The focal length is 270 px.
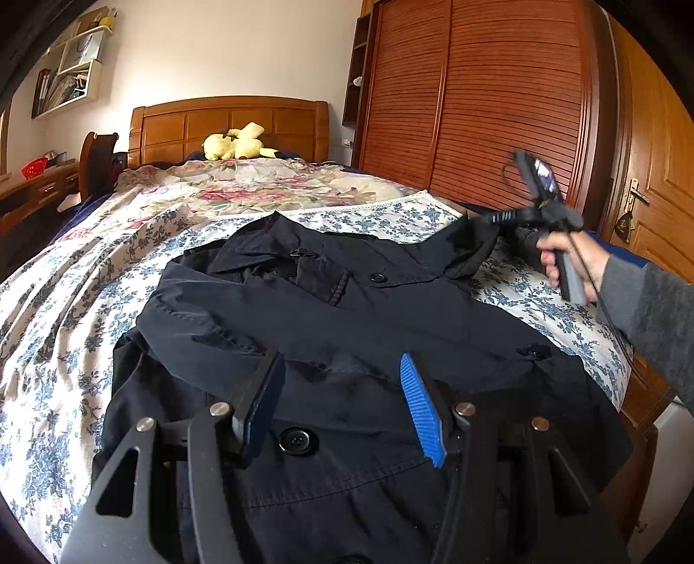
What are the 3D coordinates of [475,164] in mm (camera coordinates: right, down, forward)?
(520, -495, 892)

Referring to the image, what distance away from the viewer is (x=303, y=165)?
1.484m

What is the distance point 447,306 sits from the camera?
32.8cm

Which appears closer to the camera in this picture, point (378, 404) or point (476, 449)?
point (476, 449)

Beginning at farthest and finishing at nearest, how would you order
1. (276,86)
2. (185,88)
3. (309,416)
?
1. (276,86)
2. (185,88)
3. (309,416)

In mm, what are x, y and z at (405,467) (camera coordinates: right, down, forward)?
(39, 116, 141)

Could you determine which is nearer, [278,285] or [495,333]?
[495,333]

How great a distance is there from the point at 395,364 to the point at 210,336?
173 mm

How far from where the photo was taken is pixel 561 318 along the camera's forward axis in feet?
1.091

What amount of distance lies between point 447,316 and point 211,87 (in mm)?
2004

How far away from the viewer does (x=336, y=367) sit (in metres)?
0.232

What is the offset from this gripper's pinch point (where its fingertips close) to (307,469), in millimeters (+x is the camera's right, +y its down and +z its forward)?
(-23, 79, 7)

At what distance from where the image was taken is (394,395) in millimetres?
196

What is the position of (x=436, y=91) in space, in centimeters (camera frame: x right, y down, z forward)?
(42.8, -92.4, 94.7)

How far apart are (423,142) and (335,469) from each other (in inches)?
52.57

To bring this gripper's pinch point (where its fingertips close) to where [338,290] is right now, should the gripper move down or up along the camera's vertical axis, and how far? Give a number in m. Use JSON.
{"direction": "up", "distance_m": 0.032}

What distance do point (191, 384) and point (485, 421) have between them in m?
0.211

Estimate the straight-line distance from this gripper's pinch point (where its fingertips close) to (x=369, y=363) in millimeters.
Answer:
116

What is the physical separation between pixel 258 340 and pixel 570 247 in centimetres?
39.5

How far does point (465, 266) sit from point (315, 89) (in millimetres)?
1951

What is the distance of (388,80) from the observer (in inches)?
48.23

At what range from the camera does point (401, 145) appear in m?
1.262

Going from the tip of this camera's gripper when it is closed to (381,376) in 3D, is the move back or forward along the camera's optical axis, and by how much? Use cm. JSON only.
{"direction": "forward", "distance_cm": 8.9}

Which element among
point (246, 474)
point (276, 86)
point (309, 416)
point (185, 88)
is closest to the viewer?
point (246, 474)

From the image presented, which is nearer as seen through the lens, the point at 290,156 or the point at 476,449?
the point at 476,449

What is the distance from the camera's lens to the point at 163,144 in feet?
4.081

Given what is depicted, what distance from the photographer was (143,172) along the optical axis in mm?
1062
